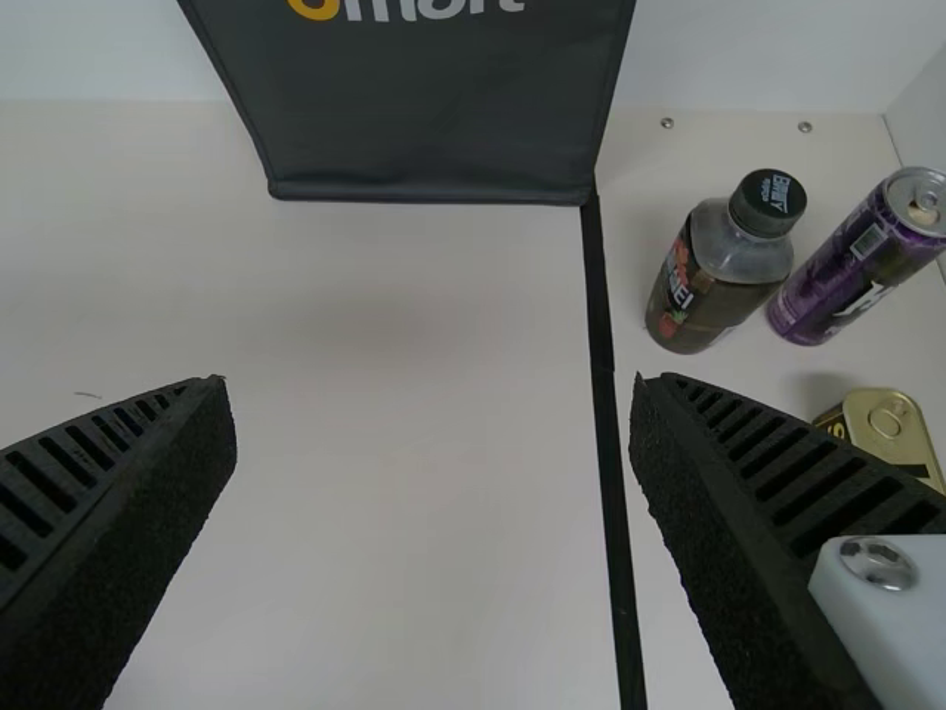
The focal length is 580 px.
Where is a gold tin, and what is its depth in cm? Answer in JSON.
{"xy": [878, 420], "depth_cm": 40.4}
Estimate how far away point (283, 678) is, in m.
0.377
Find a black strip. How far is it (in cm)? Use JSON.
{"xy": [596, 280], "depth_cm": 51.2}
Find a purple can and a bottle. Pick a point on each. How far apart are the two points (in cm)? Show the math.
Purple can: pixel (895, 232), depth ≈ 36.1 cm
Bottle: pixel (727, 262), depth ≈ 37.2 cm
Difference in the image plane ≈ 10.3 cm
Depth difference = 37.2 - 36.1 = 1.1 cm
Total distance = √(difference in the image plane² + depth difference²) = √(10.3² + 1.1²) = 10.4 cm
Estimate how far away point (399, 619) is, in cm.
39.4
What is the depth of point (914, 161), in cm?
56.6
